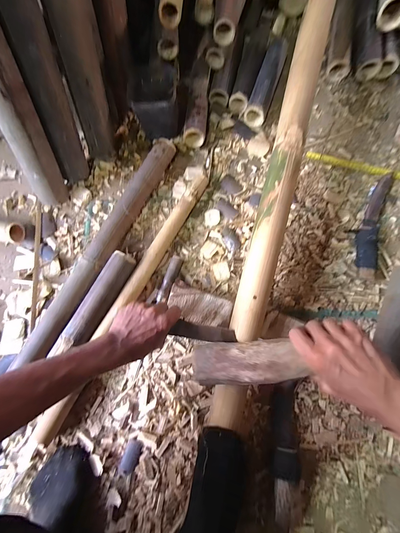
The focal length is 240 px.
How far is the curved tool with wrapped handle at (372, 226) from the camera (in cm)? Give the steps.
Endpoints: (386, 174), (366, 278)
Physical span: about 25.5 cm
Span in pixels = sqrt((386 - 366)^2 + (278 - 174)^2) = 106 px
Distance = focal length * physical span / span in pixels = 240 * 25.5 / 106 = 57.7 cm
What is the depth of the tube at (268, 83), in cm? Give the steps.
Endpoints: (283, 37), (250, 127)
Physical span: about 25.7 cm
Span in pixels = sqrt((283 - 250)^2 + (127 - 37)^2) = 96 px
Distance = focal length * physical span / span in pixels = 240 * 25.7 / 96 = 64.2 cm
